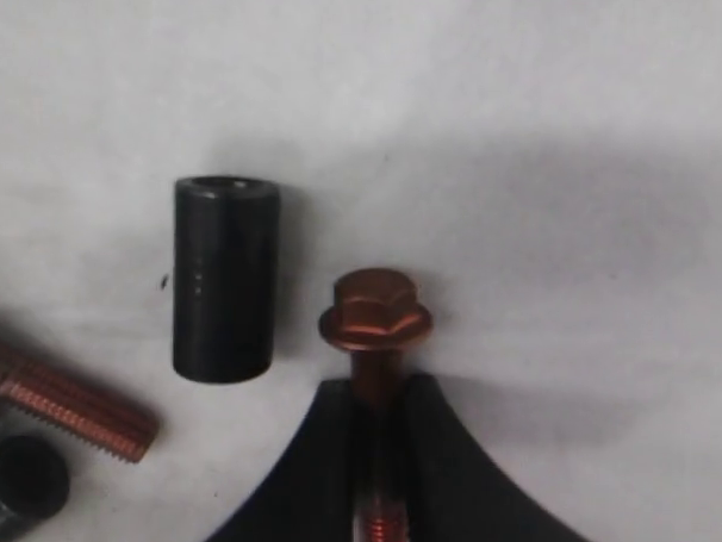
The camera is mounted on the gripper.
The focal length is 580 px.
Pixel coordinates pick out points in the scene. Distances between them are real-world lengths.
The distance from the spot at <429, 429> to the spot at <13, 203> is 0.082 m.
From the viewpoint of this photo, the spot at <42, 398> is 0.107 m away.
The distance separating the spot at <310, 306> and the spot at <42, 398> is roughly 0.049 m.
The spot at <159, 291> lies at roughly 0.109 m from the camera.
The depth of the spot at <429, 429> is 0.096 m.
From the lens, the spot at <362, 5> is about 0.093 m away.
